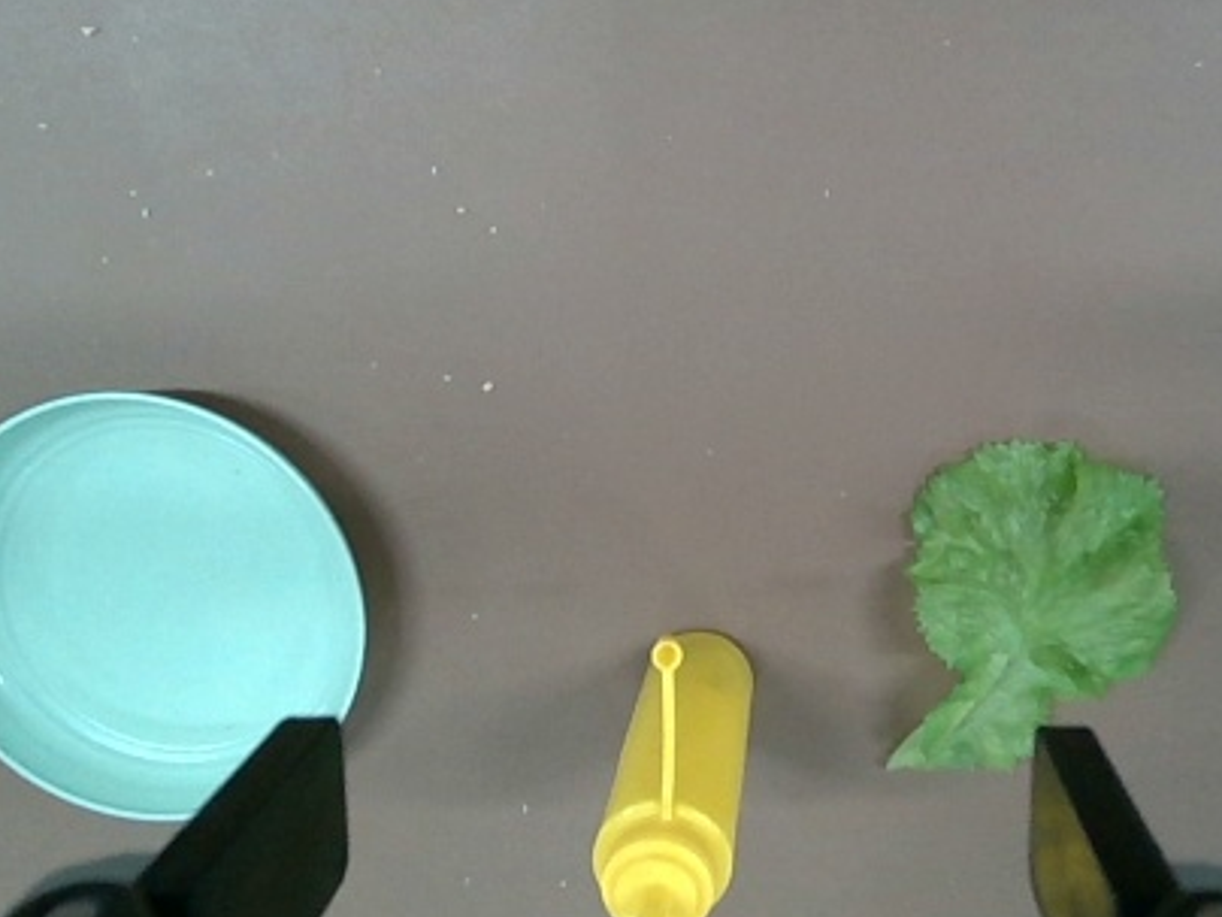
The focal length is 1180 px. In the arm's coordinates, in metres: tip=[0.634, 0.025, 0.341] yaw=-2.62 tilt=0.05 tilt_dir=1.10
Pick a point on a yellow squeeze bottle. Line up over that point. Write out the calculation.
Yellow squeeze bottle: at (663, 848)
Spot straight below the gripper: (775, 351)
Offset right in the image: about -0.034 m
Offset up in the image: about -0.142 m
Image right, in the arm's axes = (cos(yaw), sin(yaw)) = (cos(-2.62), sin(-2.62)) = (-0.867, -0.498)
Image up, in the arm's axes = (-sin(yaw), cos(yaw)) = (0.498, -0.867)
Move = offset right * image right + offset up * image up = -0.034 * (-0.867, -0.498) + (-0.142) * (0.498, -0.867) = (-0.041, 0.140) m
Goal = tip + move = (0.634, 0.025) + (-0.041, 0.140) = (0.593, 0.165) m
Length of the move = sqrt((-0.041)^2 + 0.140^2) = 0.146 m
Lined up already (within 0.02 m)? 0.146 >= 0.02, so no
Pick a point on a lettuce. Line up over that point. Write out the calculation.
Lettuce: at (1048, 600)
Spot straight below the gripper: (775, 351)
Offset right in the image: about 0.116 m
Offset up in the image: about -0.108 m
Image right, in the arm's axes = (cos(yaw), sin(yaw)) = (cos(-2.62), sin(-2.62)) = (-0.867, -0.498)
Image up, in the arm's axes = (-sin(yaw), cos(yaw)) = (0.498, -0.867)
Move = offset right * image right + offset up * image up = 0.116 * (-0.867, -0.498) + (-0.108) * (0.498, -0.867) = (-0.154, 0.036) m
Goal = tip + move = (0.634, 0.025) + (-0.154, 0.036) = (0.480, 0.061) m
Length of the move = sqrt((-0.154)^2 + 0.036^2) = 0.158 m
Lined up already (within 0.02 m)? 0.158 >= 0.02, so no
